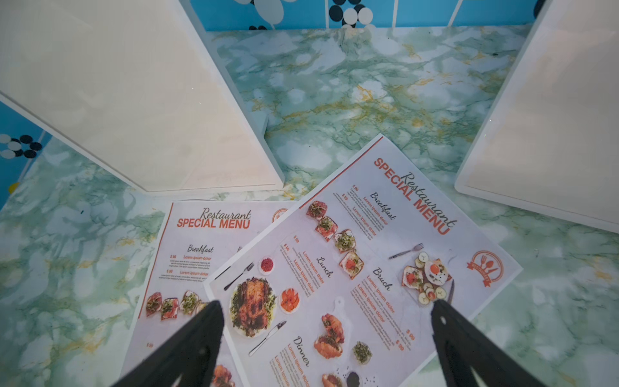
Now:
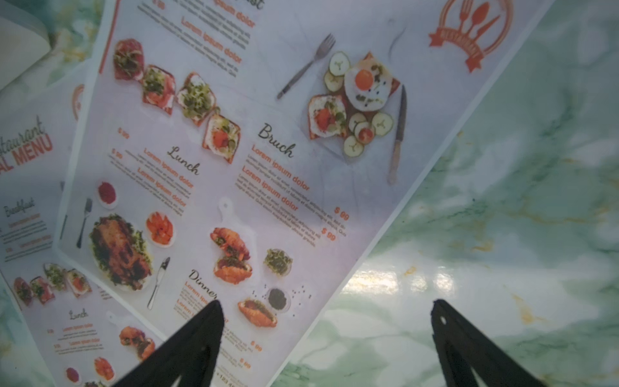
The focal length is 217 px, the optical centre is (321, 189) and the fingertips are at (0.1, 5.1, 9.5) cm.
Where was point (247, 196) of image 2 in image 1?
[355, 302]
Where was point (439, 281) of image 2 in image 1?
out of view
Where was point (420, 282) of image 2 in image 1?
out of view
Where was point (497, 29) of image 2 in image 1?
[497, 273]
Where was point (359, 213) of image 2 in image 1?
[421, 338]
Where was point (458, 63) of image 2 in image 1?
[479, 280]
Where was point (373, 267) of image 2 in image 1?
[424, 380]
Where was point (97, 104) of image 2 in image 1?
[289, 220]
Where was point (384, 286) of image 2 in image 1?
out of view
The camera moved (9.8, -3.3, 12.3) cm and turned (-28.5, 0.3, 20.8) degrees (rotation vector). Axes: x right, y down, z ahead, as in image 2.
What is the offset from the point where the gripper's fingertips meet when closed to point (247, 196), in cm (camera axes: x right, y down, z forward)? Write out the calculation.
Match in image 1: (355, 302)
Lens distortion: small
Without the rotation = (355, 302) rotated by (28.5, -0.3, -20.8) degrees = (366, 171)
Disparity in x = 366 - 247 = 119 px
Pixels from centre = 366 - 321 = 45 px
Depth = (focal length * move right - pixels from centre * move ahead) / disparity = (217 * 9.8 - 45 * 12.3) / 119 = (2126.6 - 553.5) / 119 = 1573.1 / 119 = 13.2 cm
Right of the camera = (x - centre x) * depth / focal length = (247 - 321) * 13.2 / 217 = -4.5 cm
Down from the camera = (y - centre y) * depth / focal length = (196 - 189) * 13.2 / 217 = 0.4 cm
From the fingertips = (right, down, depth) - fingertips = (-4.5, 0.4, 13.2) - (0.1, 5.1, 9.5) = (-4.6, -4.7, 3.7) cm
Would closing now pinch that exact spot? no
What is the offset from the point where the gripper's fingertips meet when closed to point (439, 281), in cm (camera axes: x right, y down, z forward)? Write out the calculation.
Match in image 1: out of view, so can't triangulate
Estimated depth: about 11.9 cm
Right of the camera: about 6.5 cm
Down from the camera: about 4.7 cm
From the fingertips = (right, down, depth) - fingertips = (6.5, 4.7, 11.9) - (0.1, 5.1, 9.5) = (6.4, -0.4, 2.4) cm
Would closing now pinch that exact spot? no
